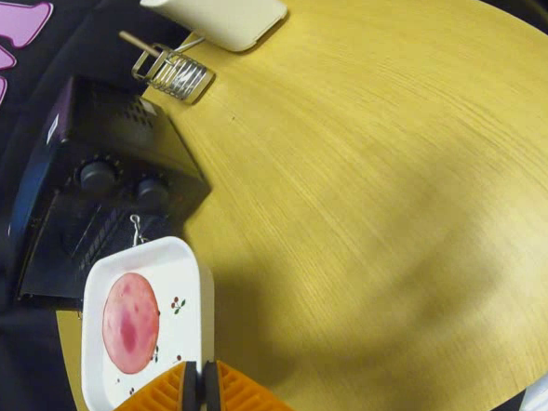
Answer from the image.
deeper object, the light wooden table near (x=393, y=175) vs the point at (x=16, y=190):
The point at (x=16, y=190).
depth order the black toaster oven near (x=105, y=138) vs the point at (x=223, y=269) - farther:
The point at (x=223, y=269).
Euclidean the black toaster oven near (x=105, y=138)–the light wooden table near (x=393, y=175):
26.3 centimeters.
measured depth of the point at (x=166, y=164):
30.4 centimeters.
the point at (x=364, y=214) depth from viewpoint:
24.5 centimeters.
depth of the point at (x=240, y=364):
26.9 centimeters.
Distance (the point at (x=240, y=364), the point at (x=166, y=164)):
25.2 centimeters.
